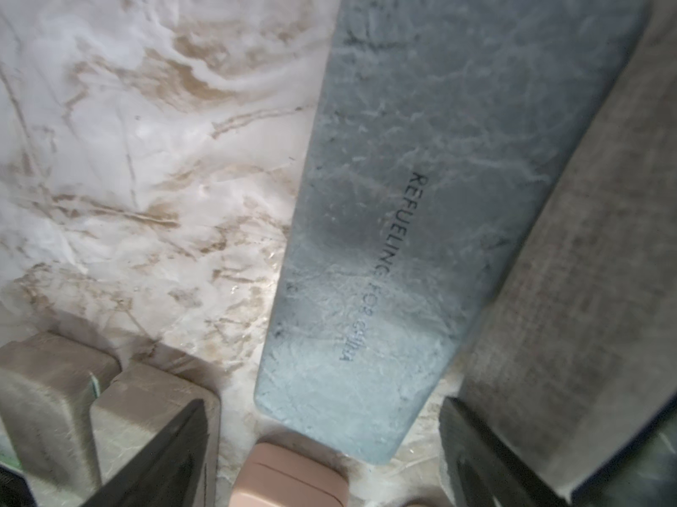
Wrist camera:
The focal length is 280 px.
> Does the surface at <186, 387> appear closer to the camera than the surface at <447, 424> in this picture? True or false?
false
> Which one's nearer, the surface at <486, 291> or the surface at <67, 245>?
the surface at <486, 291>
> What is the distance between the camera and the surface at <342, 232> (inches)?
3.4 inches
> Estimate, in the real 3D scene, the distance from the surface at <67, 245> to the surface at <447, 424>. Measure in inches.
8.3 inches
